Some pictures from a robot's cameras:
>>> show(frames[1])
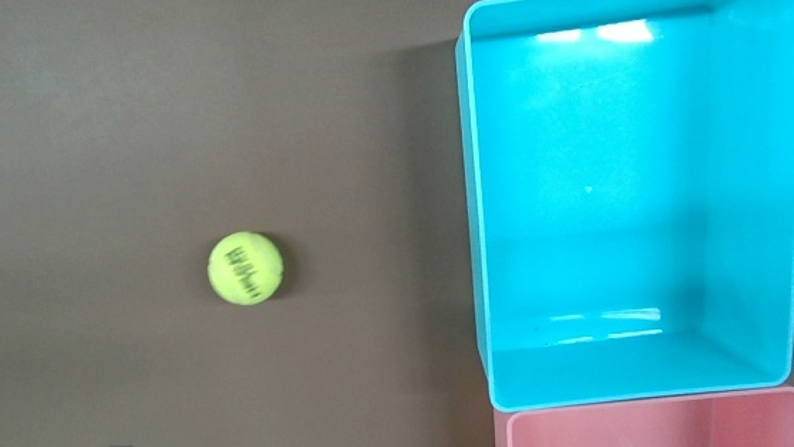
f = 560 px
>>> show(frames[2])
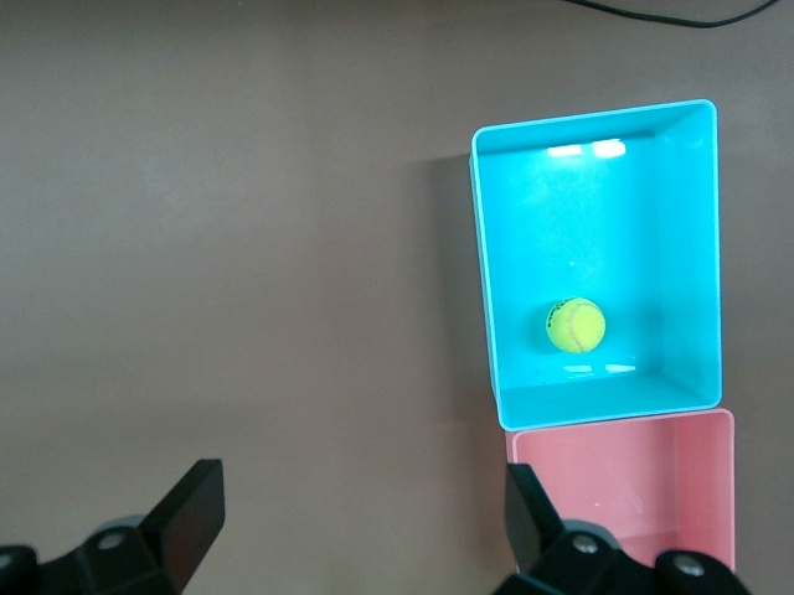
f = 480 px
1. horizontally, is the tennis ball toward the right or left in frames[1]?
Left
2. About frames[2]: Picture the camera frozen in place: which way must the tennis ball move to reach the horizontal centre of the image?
Left
